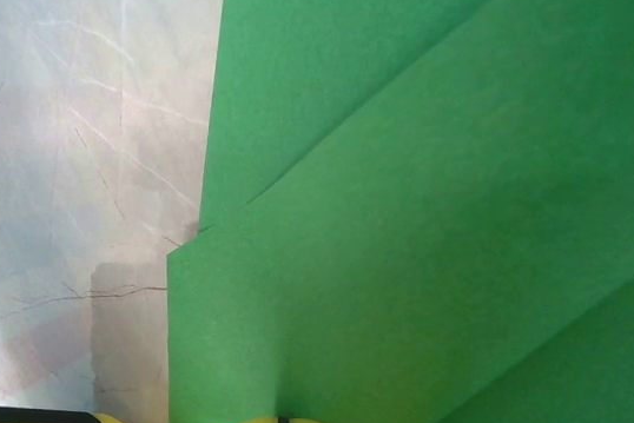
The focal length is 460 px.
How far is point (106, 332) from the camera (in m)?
0.121
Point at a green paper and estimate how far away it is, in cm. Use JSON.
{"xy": [479, 205], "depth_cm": 5.9}
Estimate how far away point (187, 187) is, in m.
0.088
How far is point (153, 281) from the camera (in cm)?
10.3
